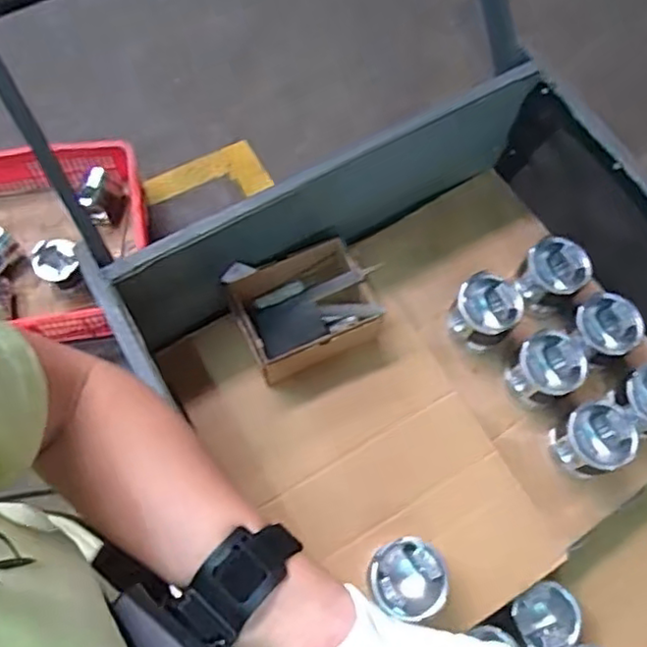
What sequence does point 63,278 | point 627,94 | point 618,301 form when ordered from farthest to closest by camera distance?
point 627,94
point 63,278
point 618,301

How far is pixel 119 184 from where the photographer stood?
153.7cm

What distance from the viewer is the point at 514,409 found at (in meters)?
1.01

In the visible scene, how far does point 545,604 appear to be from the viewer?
36.74 inches

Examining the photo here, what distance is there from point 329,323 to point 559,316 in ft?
1.25

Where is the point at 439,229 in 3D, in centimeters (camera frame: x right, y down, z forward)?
(20.5, -16.7, 112.9)

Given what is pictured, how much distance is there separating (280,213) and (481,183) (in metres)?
0.43

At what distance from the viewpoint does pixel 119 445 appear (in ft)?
1.12

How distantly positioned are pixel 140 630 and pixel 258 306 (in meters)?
0.76

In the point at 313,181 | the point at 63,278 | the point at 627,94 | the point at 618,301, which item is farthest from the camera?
the point at 627,94

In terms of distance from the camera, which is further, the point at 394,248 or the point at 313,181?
the point at 394,248

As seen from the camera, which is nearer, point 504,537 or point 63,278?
point 504,537

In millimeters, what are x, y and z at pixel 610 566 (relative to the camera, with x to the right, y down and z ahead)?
(467, 397, 1041)

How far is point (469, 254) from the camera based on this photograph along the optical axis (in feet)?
3.67

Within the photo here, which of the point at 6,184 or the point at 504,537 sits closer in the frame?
the point at 504,537

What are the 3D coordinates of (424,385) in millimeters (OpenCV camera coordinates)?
(160, 98, 1010)

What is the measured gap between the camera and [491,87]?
0.97m

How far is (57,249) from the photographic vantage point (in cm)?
143.5

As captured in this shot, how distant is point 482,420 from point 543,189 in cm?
68.0

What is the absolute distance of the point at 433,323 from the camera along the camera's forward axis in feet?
3.43

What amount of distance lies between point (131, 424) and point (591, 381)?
85.7 centimetres

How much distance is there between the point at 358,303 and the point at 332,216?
0.503ft

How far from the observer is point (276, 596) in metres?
0.32
